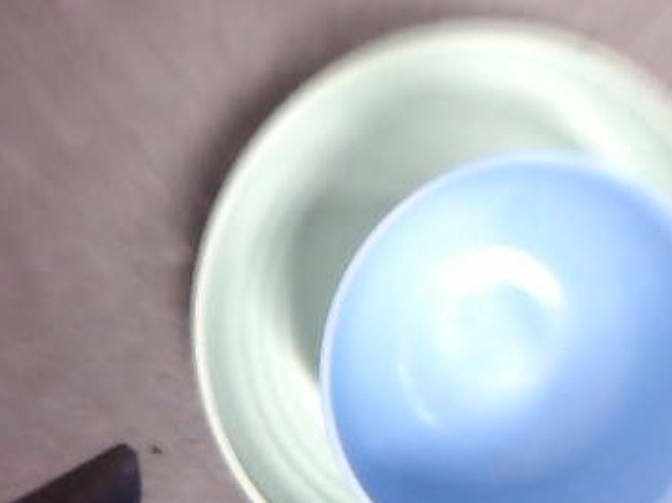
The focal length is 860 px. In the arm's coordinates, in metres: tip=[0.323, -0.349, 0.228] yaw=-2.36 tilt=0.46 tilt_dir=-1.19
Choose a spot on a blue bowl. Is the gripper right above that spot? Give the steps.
Blue bowl: at (530, 350)
Where the gripper would land: (370, 374)
Offset right in the image ≈ 0.063 m
Offset up in the image ≈ 0.007 m
Image right, in the arm's axes = (cos(yaw), sin(yaw)) = (cos(-2.36), sin(-2.36)) = (-0.710, -0.704)
Image up, in the arm's axes = (-sin(yaw), cos(yaw)) = (0.704, -0.710)
Move = offset right × image right + offset up × image up = 0.063 × (-0.710, -0.704) + 0.007 × (0.704, -0.710) = (-0.040, -0.049) m
Target = tip + move = (0.323, -0.349) + (-0.040, -0.049) = (0.283, -0.398) m
Distance to move = √((-0.040)² + (-0.049)²) = 0.063 m
Lined up (within 0.02 m)? 0.063 ≥ 0.02, so no
